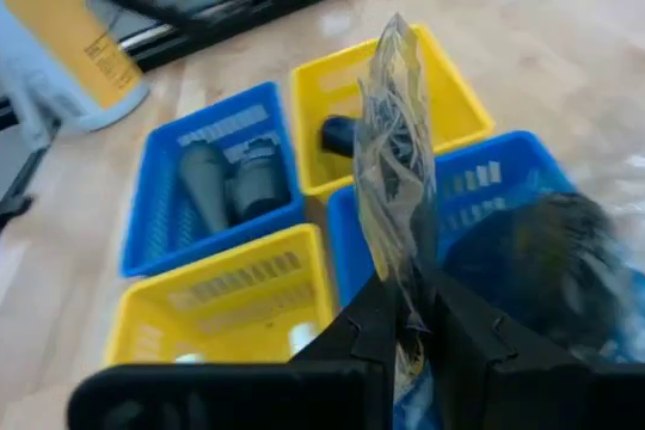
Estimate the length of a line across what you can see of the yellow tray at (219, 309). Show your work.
True size ≈ 11.6 cm
Opposite edges: (105, 358), (328, 279)
Apparent size = √((328 - 105)² + (358 - 279)²) = 237 px
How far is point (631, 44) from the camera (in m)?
0.308
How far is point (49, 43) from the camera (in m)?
0.405
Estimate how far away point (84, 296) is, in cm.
29.8
